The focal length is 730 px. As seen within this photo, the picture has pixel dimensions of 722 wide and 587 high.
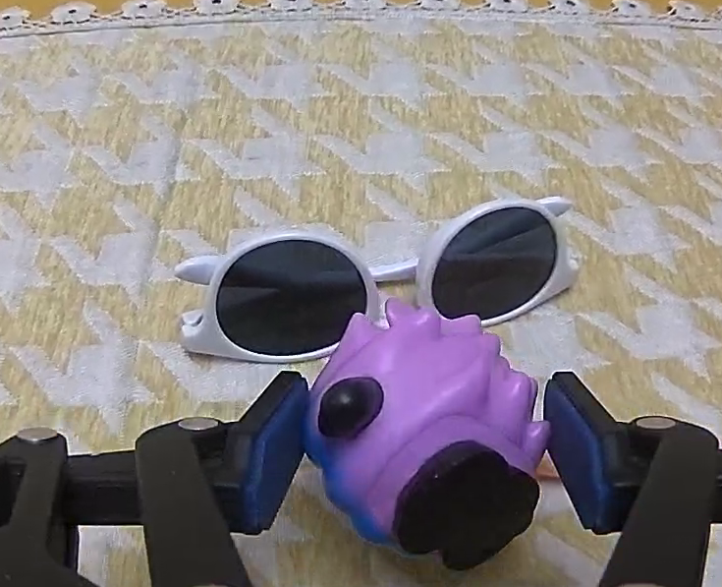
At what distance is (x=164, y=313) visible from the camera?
8.97 inches

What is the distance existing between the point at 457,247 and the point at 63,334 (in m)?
0.13

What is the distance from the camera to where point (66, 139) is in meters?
0.27

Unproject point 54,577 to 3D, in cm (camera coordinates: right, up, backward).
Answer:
(-3.1, -2.9, -6.5)

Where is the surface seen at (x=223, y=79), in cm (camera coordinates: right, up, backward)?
(-5.8, 8.7, -29.3)

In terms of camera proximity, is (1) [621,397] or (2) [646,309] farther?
(2) [646,309]

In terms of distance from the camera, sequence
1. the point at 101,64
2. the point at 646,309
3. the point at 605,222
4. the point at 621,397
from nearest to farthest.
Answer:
the point at 621,397, the point at 646,309, the point at 605,222, the point at 101,64

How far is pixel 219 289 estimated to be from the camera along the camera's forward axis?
202mm

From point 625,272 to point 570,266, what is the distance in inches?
1.13

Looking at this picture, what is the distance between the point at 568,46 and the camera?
324 mm

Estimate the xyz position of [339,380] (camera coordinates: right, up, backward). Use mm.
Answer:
(-4, -17, -142)

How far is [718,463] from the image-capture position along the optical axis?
0.09 metres

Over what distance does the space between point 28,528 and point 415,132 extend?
23.3 centimetres

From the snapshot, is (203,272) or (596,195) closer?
(203,272)

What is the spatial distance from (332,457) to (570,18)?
285 millimetres

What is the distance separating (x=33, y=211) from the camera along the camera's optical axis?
0.810 ft

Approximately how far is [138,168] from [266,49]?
8.5 cm

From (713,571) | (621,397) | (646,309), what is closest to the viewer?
(713,571)

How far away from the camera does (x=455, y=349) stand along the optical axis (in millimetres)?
137

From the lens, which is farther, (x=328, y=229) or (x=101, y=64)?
(x=101, y=64)

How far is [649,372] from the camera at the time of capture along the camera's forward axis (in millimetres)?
226

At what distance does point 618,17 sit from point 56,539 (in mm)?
357

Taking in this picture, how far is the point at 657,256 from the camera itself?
0.834 ft
